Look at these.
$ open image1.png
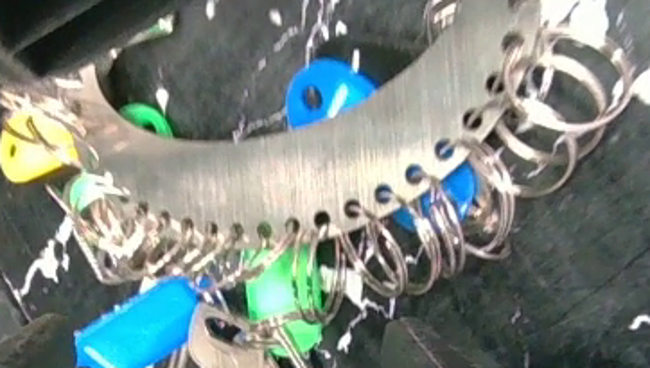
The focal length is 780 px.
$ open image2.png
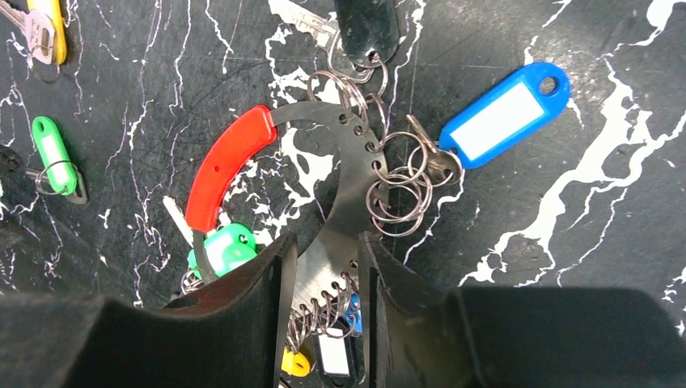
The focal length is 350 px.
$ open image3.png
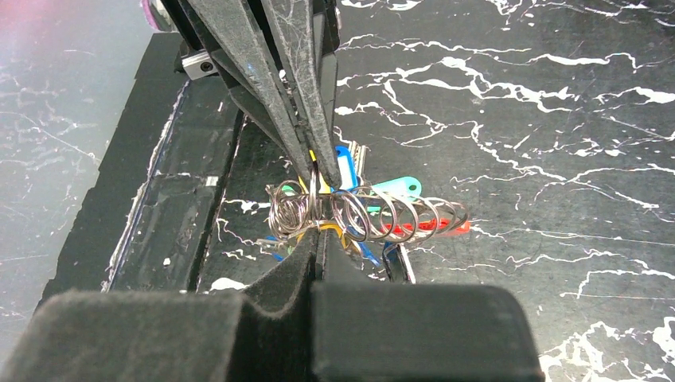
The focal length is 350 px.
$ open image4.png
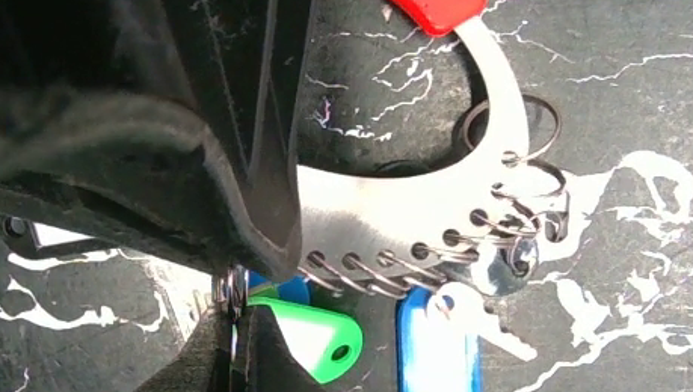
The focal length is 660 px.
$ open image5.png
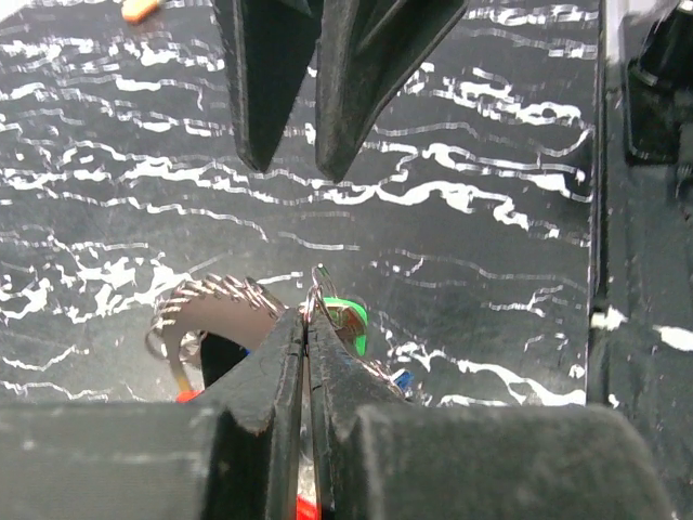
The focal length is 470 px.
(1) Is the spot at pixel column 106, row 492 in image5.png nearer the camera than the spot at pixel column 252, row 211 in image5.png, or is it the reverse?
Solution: The spot at pixel column 106, row 492 in image5.png
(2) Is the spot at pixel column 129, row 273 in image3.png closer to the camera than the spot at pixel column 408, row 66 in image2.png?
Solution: Nope
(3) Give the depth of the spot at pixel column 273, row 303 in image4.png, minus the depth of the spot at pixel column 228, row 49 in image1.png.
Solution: -2.8 centimeters
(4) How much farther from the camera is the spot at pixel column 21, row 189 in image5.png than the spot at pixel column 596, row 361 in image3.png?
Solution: 14.2 centimeters
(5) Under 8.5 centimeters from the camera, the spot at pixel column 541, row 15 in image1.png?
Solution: Nope
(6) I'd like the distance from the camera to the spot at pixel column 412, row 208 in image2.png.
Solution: Roughly 15.3 centimeters
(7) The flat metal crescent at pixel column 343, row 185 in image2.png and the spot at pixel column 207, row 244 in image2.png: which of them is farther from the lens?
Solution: The spot at pixel column 207, row 244 in image2.png
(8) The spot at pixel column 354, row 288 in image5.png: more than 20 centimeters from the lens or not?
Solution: Yep
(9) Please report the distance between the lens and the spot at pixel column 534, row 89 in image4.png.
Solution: Roughly 17.4 centimeters
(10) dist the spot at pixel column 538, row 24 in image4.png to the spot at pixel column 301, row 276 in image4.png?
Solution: Roughly 8.7 centimeters
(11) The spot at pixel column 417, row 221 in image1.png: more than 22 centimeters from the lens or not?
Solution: Nope
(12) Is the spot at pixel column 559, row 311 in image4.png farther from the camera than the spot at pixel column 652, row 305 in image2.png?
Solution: Yep
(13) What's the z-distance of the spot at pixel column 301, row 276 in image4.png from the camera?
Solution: Roughly 17.5 centimeters
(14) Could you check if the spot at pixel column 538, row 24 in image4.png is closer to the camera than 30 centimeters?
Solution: Yep
